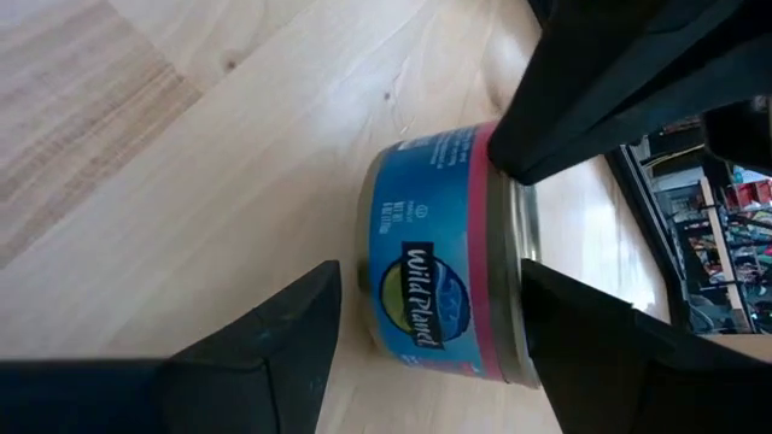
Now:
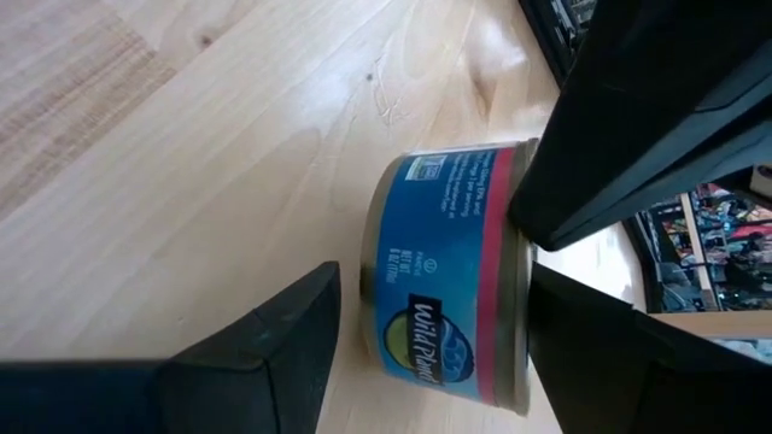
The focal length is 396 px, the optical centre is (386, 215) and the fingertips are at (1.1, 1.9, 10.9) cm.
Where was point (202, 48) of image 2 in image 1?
[227, 72]
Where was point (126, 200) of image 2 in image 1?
[153, 217]
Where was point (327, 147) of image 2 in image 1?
[344, 166]
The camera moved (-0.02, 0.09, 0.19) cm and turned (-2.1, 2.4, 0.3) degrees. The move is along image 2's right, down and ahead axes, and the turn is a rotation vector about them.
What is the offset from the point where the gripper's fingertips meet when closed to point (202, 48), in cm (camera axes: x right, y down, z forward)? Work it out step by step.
Match in image 1: (227, 72)
Lens distortion: small
Corrected for the turn = (227, 72) rotated by (2.1, -2.4, -0.3) degrees = (204, 53)
Parallax in y = 53 - 48 = 5 px, too small to triangulate
Depth: about 11.4 cm
Right of the camera = (x - centre x) * depth / focal length = (202 - 386) * 11.4 / 396 = -5.3 cm
Down from the camera = (y - centre y) * depth / focal length = (48 - 215) * 11.4 / 396 = -4.8 cm
Offset = (right, down, depth) - fingertips = (-5.3, -4.8, 11.4) - (1.1, 1.9, 10.9) = (-6.4, -6.7, 0.5) cm
Between the fingers? no
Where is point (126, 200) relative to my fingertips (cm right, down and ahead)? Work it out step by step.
Match in image 1: (153, 217)
Lens distortion: small
Corrected for the turn = (153, 217) rotated by (2.1, -2.4, -0.3) degrees = (130, 204)
Parallax in x = 130 - 126 = 4 px, too small to triangulate
Depth: about 9.1 cm
Right of the camera = (x - centre x) * depth / focal length = (126 - 386) * 9.1 / 396 = -6.0 cm
Down from the camera = (y - centre y) * depth / focal length = (200 - 215) * 9.1 / 396 = -0.3 cm
Offset = (right, down, depth) - fingertips = (-6.0, -0.3, 9.1) - (1.1, 1.9, 10.9) = (-7.1, -2.2, -1.8) cm
Between the fingers? no
